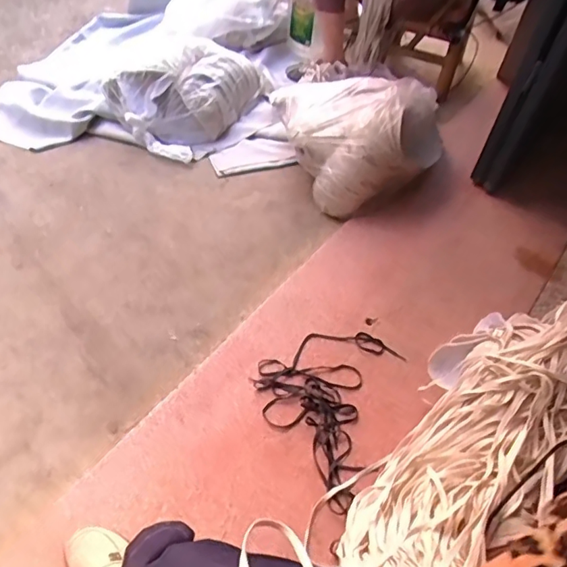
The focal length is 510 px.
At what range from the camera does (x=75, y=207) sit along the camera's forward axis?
4.448 ft

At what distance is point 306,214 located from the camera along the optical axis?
1415 millimetres

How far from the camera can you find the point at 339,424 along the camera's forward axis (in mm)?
981

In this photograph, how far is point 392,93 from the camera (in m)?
1.376

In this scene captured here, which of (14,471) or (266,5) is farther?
(266,5)

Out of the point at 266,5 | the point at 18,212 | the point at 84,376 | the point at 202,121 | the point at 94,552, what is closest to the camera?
the point at 94,552

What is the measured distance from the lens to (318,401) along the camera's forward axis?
1009 millimetres

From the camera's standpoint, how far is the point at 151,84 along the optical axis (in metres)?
1.566

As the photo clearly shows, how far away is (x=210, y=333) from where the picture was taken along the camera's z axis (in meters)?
1.123

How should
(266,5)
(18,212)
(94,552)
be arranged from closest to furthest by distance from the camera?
(94,552) → (18,212) → (266,5)

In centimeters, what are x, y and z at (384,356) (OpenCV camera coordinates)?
(21.7, 15.6, 110.0)

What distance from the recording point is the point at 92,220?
1323 mm

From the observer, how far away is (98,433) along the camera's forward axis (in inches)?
37.53

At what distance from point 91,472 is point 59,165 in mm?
1007

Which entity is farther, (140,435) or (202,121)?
(202,121)

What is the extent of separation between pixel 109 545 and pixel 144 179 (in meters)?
1.087

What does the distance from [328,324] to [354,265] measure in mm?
193

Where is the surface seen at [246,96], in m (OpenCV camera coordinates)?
(-0.127, -0.631, 1.729)

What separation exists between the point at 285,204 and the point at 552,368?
34.36 inches

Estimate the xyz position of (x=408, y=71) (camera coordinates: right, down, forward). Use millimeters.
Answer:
(508, -858, 2073)

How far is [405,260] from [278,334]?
42.5cm

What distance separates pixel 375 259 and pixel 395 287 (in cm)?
9.9

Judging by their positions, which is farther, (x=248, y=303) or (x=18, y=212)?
(x=18, y=212)
